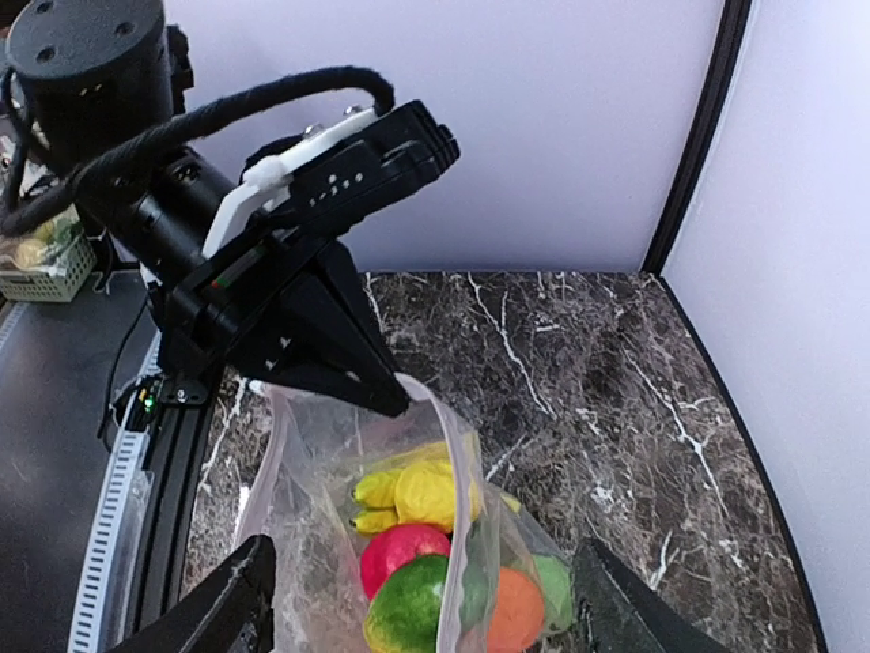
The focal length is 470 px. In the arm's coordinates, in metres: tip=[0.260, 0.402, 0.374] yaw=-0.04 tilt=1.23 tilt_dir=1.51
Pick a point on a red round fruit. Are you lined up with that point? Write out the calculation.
Red round fruit: pixel (400, 544)
Where the gripper would land if lowered vertically: (406, 643)
Offset right in the picture ≈ -0.003 m
Offset up in the picture ≈ 0.083 m
Picture right, in the arm's axes = (cos(yaw), sin(yaw)) = (cos(-0.04), sin(-0.04)) = (0.999, -0.040)
Picture up, in the arm's axes = (-sin(yaw), cos(yaw)) = (0.040, 0.999)
Move = offset right × picture right + offset up × picture up = -0.003 × (0.999, -0.040) + 0.083 × (0.040, 0.999) = (0.000, 0.083) m
New position = tip + move = (0.260, 0.402) + (0.000, 0.083) = (0.260, 0.485) m
Length of the move = √(0.000² + 0.083²) = 0.083 m
Lined up (within 0.02 m)? 0.083 ≥ 0.02, so no
